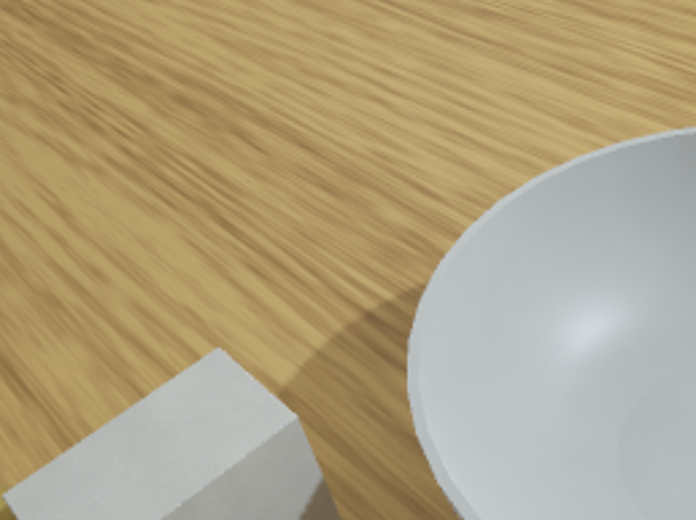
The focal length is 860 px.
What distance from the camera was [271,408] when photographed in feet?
0.725

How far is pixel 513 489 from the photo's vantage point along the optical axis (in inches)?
9.09

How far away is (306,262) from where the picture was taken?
1.180 feet

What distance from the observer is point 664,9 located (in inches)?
17.91

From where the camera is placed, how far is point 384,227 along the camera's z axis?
36.6 centimetres

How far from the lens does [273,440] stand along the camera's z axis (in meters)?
0.215
